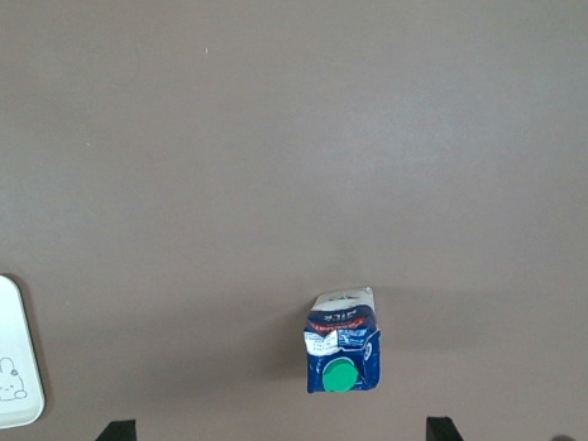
[request] Checking: how far is point <177, 82> from my camera right now? I need it in mm. Number only.
[reply] 657
[request] Camera-to-point <436, 231> range? I need it in mm. Number only.
[reply] 633
[request] is point <464, 370> closer than 300mm to the camera
(Y/N)
[reply] N
[request] What's the camera's distance to point <416, 138>? I need it in mm. Number only.
[reply] 631
[request] How far is point <209, 343> from where the picture was taken? I need it in mm. Number only.
[reply] 670
[request] depth from camera for point <226, 206>
I need it in mm. Number only.
[reply] 659
